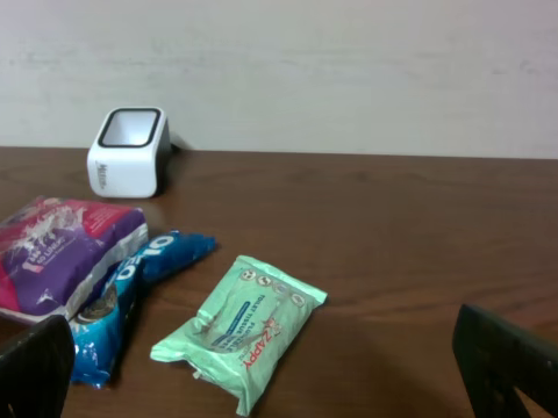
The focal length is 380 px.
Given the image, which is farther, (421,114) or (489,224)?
(421,114)

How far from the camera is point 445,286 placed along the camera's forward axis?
35.6 cm

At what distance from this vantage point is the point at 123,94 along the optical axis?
0.58 metres

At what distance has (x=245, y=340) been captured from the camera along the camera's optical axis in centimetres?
25.5

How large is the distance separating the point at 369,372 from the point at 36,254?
0.27 metres

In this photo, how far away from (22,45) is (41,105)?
9.1 cm

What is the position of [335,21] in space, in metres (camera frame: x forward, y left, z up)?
(0.514, -0.076, 0.255)

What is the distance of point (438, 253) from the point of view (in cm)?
39.7

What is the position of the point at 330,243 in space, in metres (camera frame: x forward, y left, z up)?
(0.409, -0.055, -0.037)

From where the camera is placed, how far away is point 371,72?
1.791ft

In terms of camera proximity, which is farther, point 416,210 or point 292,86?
point 292,86

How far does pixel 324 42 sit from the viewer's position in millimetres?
528

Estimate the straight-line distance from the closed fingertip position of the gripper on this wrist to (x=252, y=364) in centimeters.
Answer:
16.2

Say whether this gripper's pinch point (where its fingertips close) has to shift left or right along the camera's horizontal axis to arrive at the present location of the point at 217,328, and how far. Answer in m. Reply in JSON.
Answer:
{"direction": "left", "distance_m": 0.038}

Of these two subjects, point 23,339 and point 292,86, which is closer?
point 23,339

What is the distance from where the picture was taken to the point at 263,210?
0.46 meters

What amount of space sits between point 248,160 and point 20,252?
35.5cm

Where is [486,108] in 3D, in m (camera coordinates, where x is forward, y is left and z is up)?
(0.565, -0.302, 0.146)

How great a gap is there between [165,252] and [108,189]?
0.19 m

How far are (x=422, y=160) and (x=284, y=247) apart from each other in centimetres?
30.9

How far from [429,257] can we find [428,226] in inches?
2.29

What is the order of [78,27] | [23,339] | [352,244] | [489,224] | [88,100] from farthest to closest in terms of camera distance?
[88,100], [78,27], [489,224], [352,244], [23,339]

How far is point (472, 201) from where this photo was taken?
48.9 cm

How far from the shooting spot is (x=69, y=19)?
0.53 meters

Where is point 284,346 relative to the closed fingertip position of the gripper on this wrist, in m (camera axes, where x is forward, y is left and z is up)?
(0.177, -0.010, -0.065)

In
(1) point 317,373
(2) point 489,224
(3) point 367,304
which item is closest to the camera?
(1) point 317,373

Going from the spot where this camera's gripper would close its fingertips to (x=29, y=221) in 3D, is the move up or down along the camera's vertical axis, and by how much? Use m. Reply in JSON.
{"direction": "up", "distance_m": 0.023}
